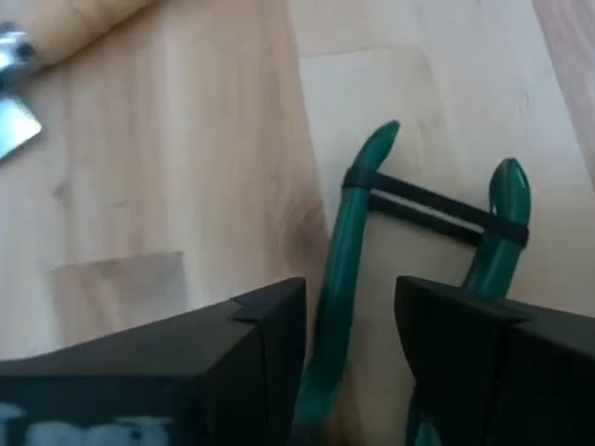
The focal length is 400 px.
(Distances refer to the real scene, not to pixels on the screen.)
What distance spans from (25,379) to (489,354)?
0.204 ft

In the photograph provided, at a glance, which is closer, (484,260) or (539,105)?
(484,260)

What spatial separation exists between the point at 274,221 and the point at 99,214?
0.176ft

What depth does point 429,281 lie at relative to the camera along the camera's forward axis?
9.7 cm

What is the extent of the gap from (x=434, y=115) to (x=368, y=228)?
0.045 metres

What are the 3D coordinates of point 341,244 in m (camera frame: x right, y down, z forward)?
(0.012, 0.006, 0.112)

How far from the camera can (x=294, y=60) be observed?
137mm

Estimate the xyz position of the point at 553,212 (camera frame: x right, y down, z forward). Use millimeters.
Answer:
(83, -3, 125)

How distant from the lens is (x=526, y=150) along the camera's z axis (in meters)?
0.130

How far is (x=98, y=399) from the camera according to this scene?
3.9 centimetres

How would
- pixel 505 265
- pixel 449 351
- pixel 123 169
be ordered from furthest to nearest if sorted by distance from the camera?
pixel 123 169
pixel 505 265
pixel 449 351

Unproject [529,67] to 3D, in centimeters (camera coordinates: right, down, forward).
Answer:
(8.2, -5.5, 13.7)

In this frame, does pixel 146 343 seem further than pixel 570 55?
No

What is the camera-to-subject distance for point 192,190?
5.01 inches

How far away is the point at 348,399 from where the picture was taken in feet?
0.372

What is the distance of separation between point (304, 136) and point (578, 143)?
93 mm

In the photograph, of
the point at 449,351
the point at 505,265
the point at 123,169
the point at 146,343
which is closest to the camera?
the point at 146,343

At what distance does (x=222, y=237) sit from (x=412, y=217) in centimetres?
5.9

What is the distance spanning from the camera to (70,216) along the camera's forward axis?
0.126 metres

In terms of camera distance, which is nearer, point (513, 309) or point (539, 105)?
point (513, 309)

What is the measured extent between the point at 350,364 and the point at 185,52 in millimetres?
115

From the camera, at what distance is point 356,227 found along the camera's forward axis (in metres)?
0.113

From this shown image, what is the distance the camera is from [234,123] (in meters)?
0.132
